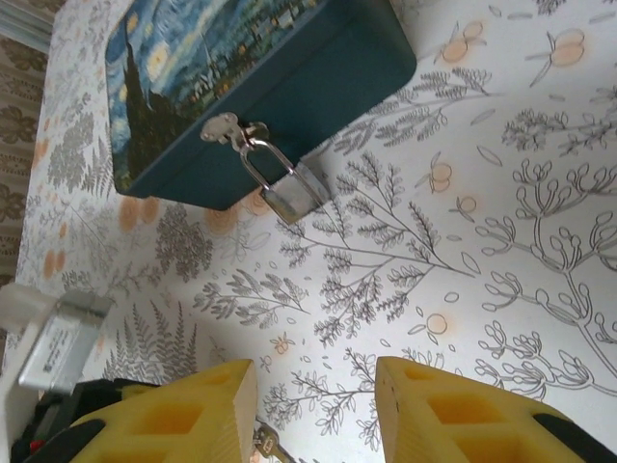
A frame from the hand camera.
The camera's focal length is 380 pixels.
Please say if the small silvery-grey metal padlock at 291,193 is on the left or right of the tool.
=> My answer: left.
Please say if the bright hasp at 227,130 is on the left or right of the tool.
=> My answer: left.
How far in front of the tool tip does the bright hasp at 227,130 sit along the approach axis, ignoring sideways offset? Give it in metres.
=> Roughly 0.121 m.
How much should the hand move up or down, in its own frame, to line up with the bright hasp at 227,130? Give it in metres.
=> Go 0.038 m up.
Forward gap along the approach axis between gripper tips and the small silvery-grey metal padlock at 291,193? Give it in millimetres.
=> 125 mm forward.
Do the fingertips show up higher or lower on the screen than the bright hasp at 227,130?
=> In the image, the fingertips appear lower than the bright hasp at 227,130.
